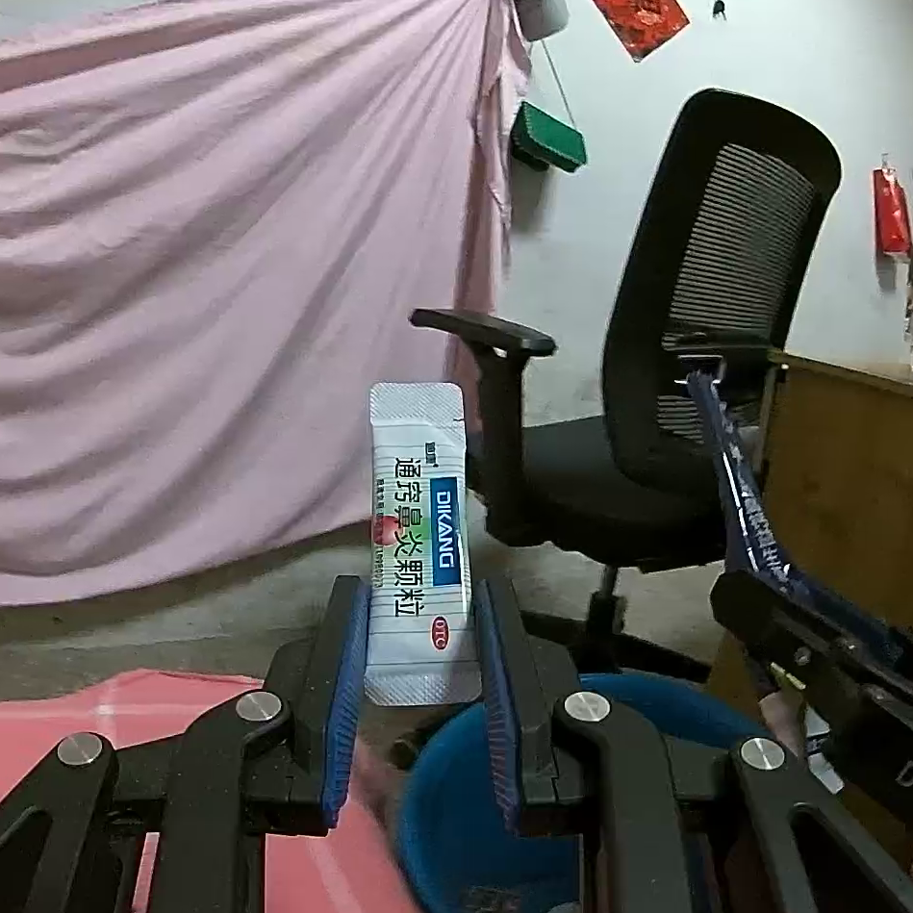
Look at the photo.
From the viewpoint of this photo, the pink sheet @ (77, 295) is 83cm away.
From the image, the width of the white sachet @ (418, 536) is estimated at 2cm.
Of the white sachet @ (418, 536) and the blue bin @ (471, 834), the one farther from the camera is the blue bin.
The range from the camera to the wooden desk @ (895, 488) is 45cm.
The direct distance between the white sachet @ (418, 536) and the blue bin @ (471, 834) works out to 39cm.
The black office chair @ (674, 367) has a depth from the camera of 59cm.
